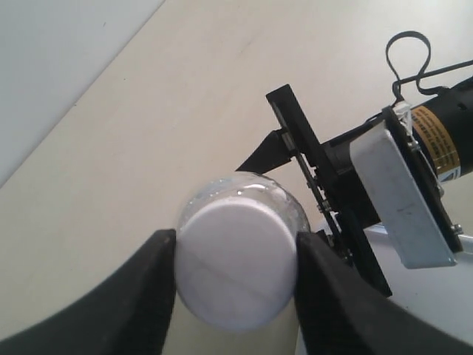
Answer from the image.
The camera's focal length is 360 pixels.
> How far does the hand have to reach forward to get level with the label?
Approx. 118 mm.
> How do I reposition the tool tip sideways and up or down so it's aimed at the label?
Translate 121 mm right and 9 mm up.
